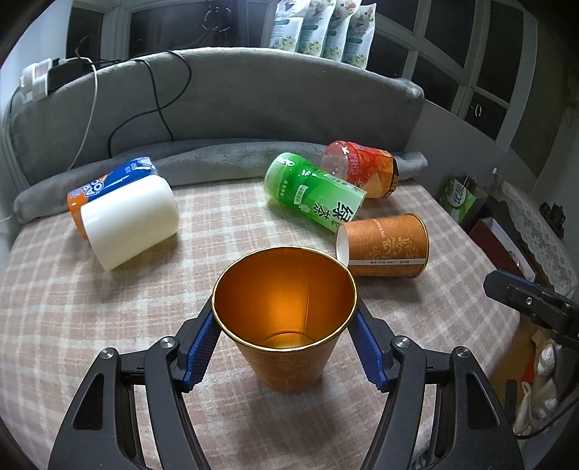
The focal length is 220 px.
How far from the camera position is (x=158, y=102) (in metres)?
0.235

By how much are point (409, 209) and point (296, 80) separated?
11.21 inches

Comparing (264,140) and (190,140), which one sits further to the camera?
(264,140)

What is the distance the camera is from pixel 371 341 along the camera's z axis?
7.8 centimetres

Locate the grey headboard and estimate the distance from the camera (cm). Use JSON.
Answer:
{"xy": [253, 98], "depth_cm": 28.3}

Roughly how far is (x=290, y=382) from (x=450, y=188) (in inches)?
29.65

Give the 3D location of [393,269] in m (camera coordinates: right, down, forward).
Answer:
(0.105, 0.029, 0.200)

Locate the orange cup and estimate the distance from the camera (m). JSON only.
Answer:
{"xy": [285, 318], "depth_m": 0.150}

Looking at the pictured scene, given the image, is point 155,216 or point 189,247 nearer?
point 155,216

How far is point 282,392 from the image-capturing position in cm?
14.1

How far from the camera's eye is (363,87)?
30.7 cm

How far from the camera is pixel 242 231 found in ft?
0.834

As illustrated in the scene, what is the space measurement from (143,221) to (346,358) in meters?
0.219

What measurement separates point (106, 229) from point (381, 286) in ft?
0.915

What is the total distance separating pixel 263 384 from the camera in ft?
0.472

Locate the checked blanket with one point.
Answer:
(72,307)

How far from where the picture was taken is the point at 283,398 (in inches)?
5.43

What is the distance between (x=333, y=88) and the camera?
0.987 ft

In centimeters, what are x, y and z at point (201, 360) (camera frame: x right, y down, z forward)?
(-3.5, 5.0, 7.8)

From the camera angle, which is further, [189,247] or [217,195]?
[217,195]
